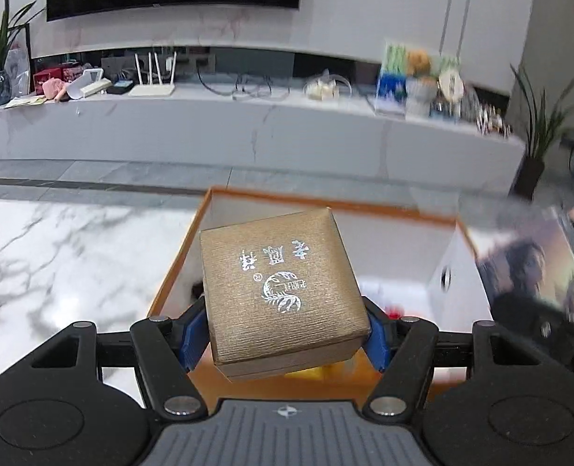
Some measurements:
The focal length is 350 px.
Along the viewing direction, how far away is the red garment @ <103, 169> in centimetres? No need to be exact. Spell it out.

red garment not found

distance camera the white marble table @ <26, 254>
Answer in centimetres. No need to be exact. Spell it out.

forty-one centimetres

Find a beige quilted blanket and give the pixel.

no beige quilted blanket in this image

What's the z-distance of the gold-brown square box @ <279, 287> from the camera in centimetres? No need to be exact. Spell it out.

twelve centimetres

